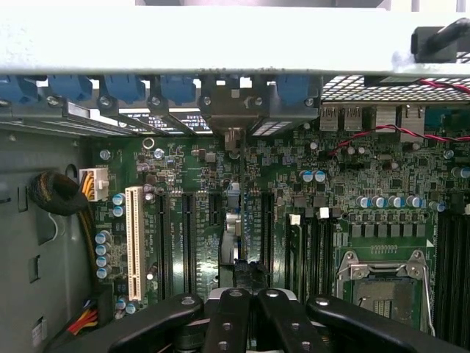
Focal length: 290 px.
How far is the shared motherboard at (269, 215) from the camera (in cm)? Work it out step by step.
True size ≈ 27.9 cm
Edges: (94, 207), (442, 223)
Size in the image = √((442 − 94)² + (223 − 207)²) = 348 px
Distance = focal length × true size ÷ size in the image = 290 × 27.9 ÷ 348 = 23.2 cm
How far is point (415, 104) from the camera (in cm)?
19.2
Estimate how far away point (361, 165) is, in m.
0.223
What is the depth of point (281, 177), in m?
0.227
